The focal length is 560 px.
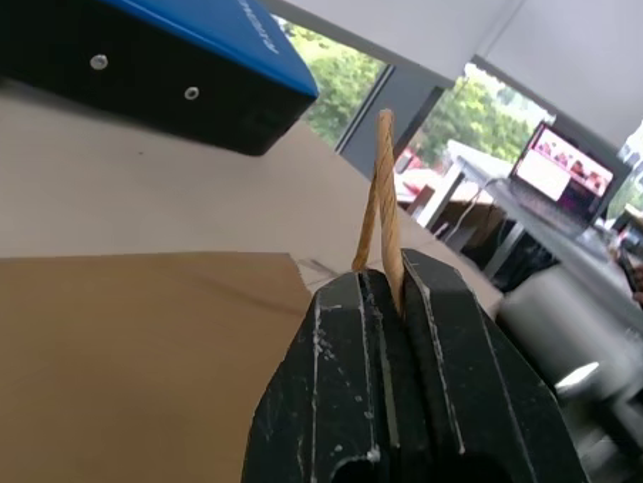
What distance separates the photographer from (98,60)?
1.341 ft

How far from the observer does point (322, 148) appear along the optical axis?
0.757 metres

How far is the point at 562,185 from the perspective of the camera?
147.0cm

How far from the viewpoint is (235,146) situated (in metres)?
0.574

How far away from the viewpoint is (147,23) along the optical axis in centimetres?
40.2

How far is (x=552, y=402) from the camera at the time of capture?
0.202 ft

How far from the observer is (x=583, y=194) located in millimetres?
1480

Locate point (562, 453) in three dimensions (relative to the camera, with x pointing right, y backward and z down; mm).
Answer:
(25, -57, 22)

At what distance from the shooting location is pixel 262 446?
5.9cm

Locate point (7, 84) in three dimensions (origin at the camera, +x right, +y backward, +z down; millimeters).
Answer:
(-239, -427, -120)

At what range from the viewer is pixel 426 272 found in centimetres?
8.1

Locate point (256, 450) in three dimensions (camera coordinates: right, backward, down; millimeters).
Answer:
(-7, -59, 22)
